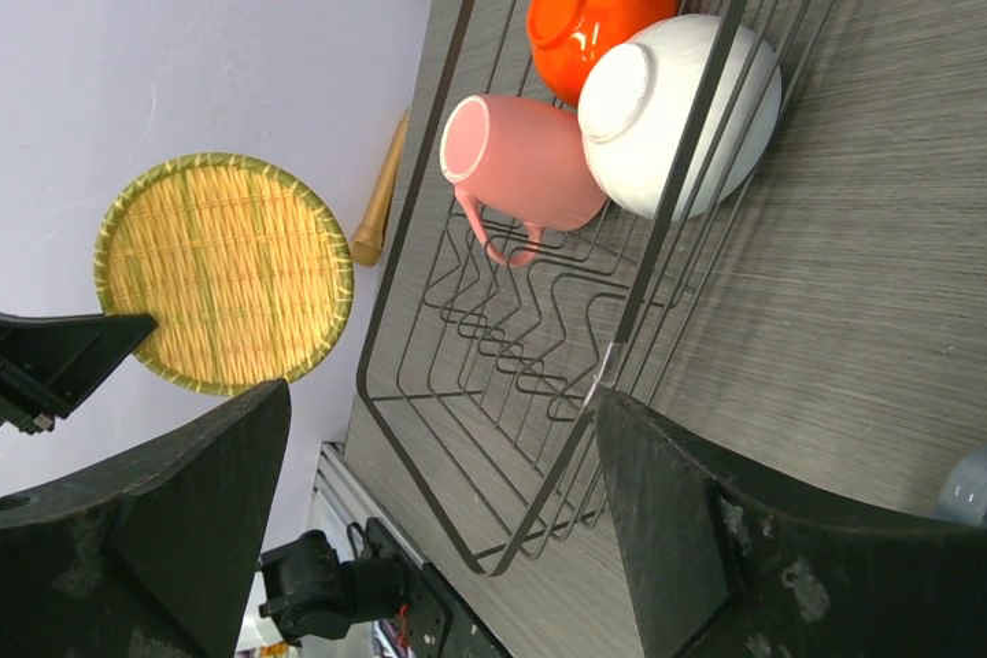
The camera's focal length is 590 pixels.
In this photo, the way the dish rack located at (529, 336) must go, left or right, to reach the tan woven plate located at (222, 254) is left.
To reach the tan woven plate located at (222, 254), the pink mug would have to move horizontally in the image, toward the left.
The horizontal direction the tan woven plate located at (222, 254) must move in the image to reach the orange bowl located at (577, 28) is right.
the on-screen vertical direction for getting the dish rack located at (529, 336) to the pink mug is up
